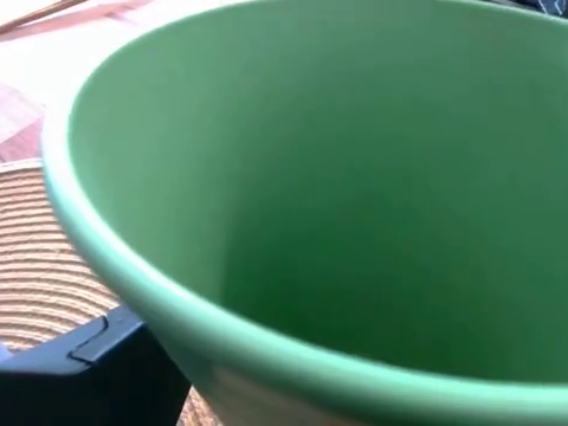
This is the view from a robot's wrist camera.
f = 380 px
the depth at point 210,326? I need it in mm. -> 35
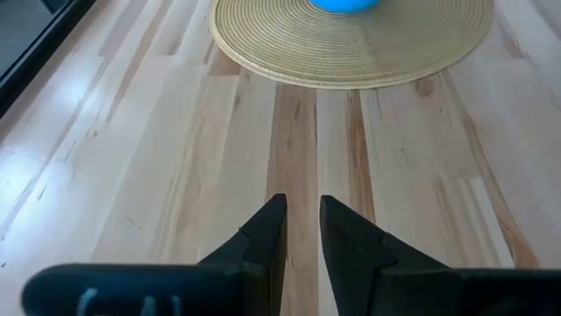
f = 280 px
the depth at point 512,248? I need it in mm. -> 196
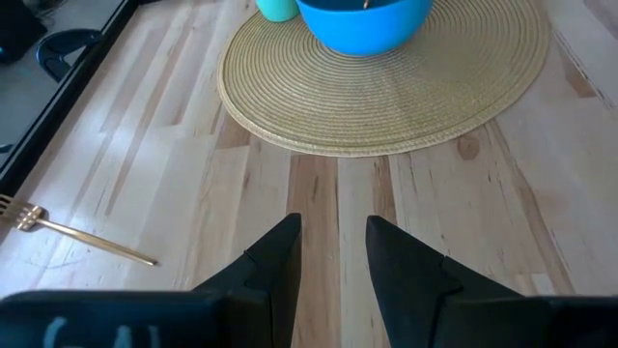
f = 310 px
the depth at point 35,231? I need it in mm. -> 311
